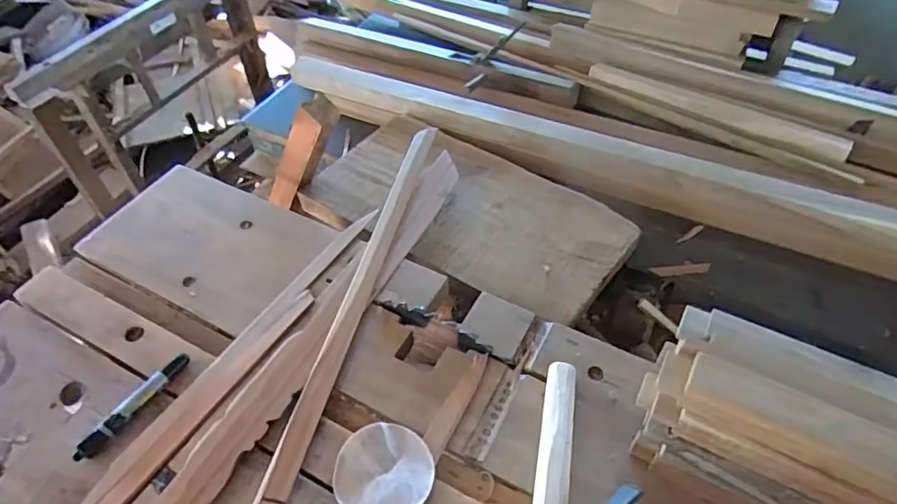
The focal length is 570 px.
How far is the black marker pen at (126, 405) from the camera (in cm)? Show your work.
Opposite edges: (75, 461), (185, 354)
Real size across the view ≈ 16.3 cm
Size in the image = √((185 - 75)² + (461 - 354)²) = 153 px
Depth = focal length × real size / size in the image = 570 × 16.3 / 153 = 60.7 cm
